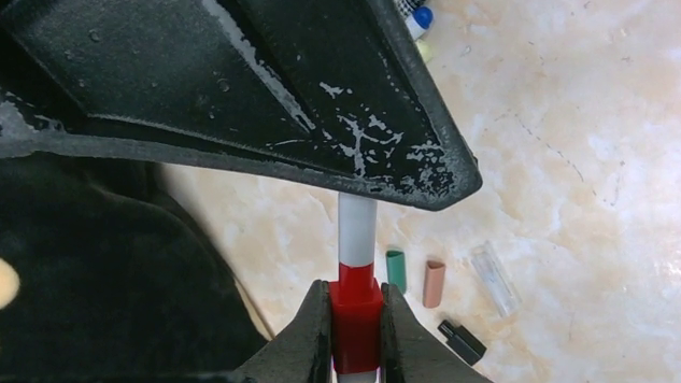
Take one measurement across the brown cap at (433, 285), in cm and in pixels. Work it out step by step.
True span ~ 3.2 cm
Endpoints: (431, 308), (436, 261)
Span in pixels = sqrt((436 - 431)**2 + (308 - 261)**2) = 47 px
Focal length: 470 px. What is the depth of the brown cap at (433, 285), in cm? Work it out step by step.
Distance from the camera = focal length * true span / span in pixels = 470 * 3.2 / 47 = 32.0 cm
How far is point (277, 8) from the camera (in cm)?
7.6
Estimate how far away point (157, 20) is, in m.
0.075
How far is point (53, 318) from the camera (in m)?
0.314
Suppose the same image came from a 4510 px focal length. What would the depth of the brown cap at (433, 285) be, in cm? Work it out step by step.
Distance from the camera = focal length * true span / span in pixels = 4510 * 3.2 / 47 = 307.1 cm
